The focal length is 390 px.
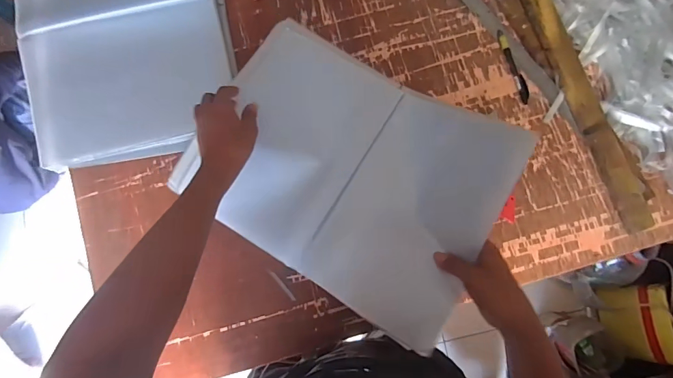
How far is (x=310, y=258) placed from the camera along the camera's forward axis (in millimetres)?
620

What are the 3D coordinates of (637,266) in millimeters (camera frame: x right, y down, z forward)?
(864, 223, 1116)

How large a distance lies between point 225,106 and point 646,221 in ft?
2.263

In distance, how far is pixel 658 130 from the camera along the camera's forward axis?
0.638 m

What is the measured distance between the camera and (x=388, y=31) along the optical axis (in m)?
0.686

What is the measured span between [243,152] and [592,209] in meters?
0.568

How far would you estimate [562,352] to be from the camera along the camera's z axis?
1234 millimetres

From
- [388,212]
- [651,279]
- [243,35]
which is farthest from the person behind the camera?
[651,279]

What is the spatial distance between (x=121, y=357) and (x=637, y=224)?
74.8 centimetres

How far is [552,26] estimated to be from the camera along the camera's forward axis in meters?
0.667

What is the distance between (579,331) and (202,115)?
1.295 m

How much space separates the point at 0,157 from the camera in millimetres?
1288

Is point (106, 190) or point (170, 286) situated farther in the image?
point (106, 190)

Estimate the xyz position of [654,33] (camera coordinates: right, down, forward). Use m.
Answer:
(0.523, -0.256, 0.638)

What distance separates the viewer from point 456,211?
1.816 ft

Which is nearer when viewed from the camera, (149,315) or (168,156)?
(149,315)

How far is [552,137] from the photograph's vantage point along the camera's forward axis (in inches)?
25.94

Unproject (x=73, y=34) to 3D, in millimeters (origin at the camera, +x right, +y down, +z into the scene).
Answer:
(-445, -261, 657)

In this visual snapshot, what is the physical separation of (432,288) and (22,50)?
77.2 cm

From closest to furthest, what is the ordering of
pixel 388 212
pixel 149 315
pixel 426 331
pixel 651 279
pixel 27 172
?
1. pixel 149 315
2. pixel 426 331
3. pixel 388 212
4. pixel 651 279
5. pixel 27 172

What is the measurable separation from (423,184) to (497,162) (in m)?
0.110

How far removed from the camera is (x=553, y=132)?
25.95 inches
